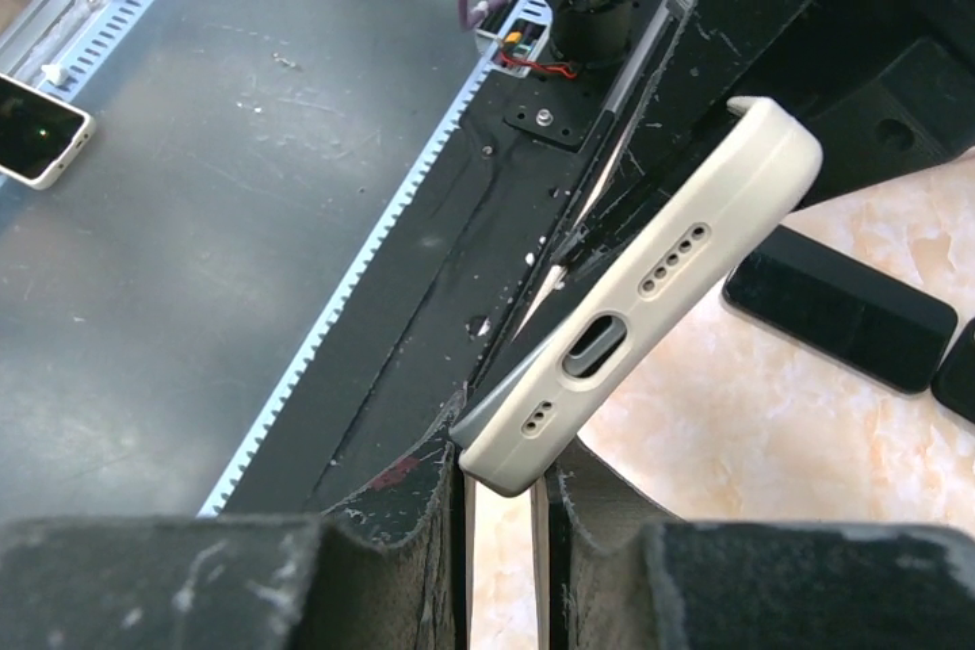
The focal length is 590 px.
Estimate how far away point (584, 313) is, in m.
0.092
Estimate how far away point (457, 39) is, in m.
0.517
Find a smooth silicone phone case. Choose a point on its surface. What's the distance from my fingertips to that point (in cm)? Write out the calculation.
Where the fingertips would meet: pixel (507, 410), depth ≈ 14.9 cm
Smooth silicone phone case: pixel (752, 182), depth ≈ 8.4 cm
Forward = object depth - fingertip depth = 8.4 - 14.9 = -6.5 cm
Right of the fingertips ≈ 3.7 cm
Down from the fingertips ≈ -4.2 cm
Straight-line distance = sqrt(forward^2 + right^2 + down^2) = sqrt((-6.5)^2 + 3.7^2 + (-4.2)^2) = 8.6 cm
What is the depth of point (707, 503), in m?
0.382
